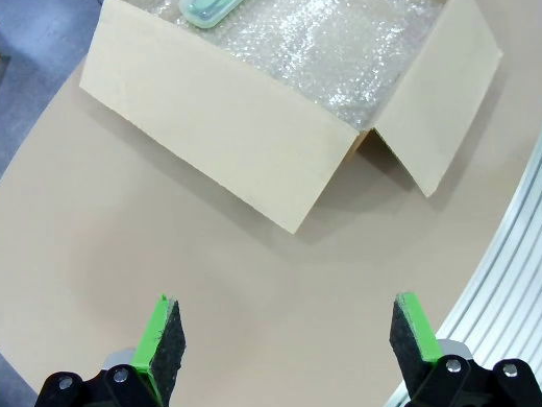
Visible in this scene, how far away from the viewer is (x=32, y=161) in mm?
457

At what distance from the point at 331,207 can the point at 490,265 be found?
334mm

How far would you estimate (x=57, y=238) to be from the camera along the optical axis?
0.440 metres

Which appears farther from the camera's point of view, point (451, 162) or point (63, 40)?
point (63, 40)

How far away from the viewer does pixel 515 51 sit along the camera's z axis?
45.5 centimetres

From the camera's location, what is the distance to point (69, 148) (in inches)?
18.00

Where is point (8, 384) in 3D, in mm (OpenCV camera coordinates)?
(-1173, 812, 1260)

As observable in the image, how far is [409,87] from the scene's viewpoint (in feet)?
1.116

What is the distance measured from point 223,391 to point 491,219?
39.2 cm

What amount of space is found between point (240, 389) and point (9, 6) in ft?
7.667

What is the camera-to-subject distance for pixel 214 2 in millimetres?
442

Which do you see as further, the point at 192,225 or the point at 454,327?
the point at 454,327

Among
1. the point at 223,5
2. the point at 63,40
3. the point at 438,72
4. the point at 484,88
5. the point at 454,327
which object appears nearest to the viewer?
the point at 438,72

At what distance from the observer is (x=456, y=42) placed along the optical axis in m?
0.363

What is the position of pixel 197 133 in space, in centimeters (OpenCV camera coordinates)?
(-8.0, -7.6, 40.0)

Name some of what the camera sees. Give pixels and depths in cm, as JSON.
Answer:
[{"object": "plain matt cardboard box", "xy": [218, 147], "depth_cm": 39.8}]

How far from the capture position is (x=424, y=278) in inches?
16.45

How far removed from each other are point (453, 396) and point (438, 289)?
373mm
